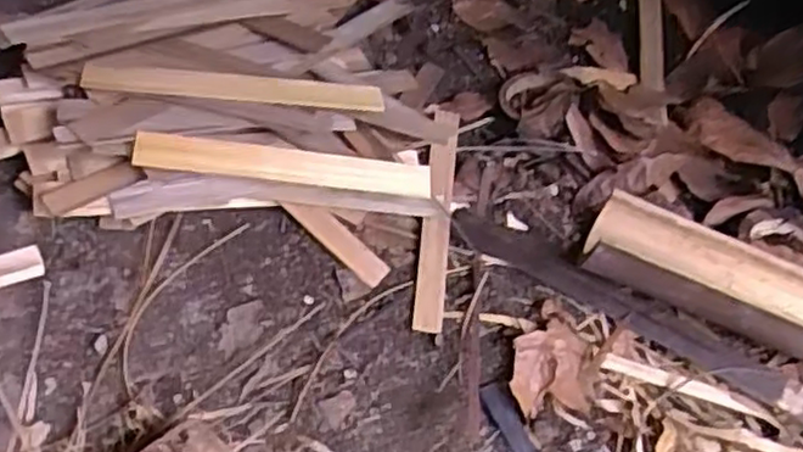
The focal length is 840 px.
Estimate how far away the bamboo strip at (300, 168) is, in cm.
64.5
